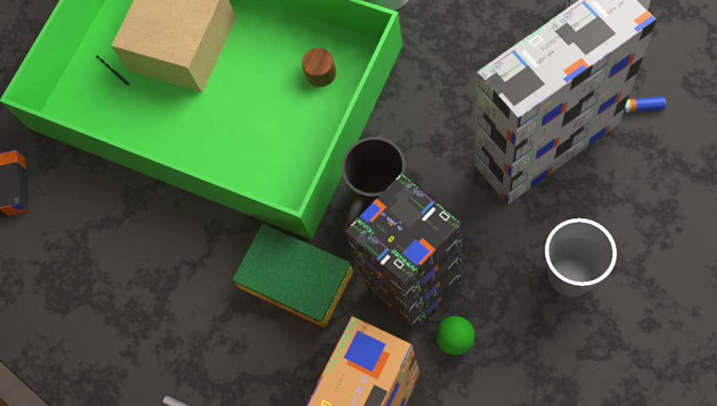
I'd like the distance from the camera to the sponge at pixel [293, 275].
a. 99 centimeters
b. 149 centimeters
a.
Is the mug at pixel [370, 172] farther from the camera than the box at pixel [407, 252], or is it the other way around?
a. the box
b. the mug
b.
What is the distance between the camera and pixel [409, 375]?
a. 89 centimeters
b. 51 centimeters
a.
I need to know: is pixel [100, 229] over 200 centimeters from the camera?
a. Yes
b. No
b.
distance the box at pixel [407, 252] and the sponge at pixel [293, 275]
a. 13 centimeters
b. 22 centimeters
b.
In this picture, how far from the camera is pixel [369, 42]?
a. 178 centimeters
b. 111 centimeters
b.
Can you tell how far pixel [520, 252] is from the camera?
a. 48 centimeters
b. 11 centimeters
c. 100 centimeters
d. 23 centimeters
c.
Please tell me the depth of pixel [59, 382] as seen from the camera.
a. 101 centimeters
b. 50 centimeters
a.
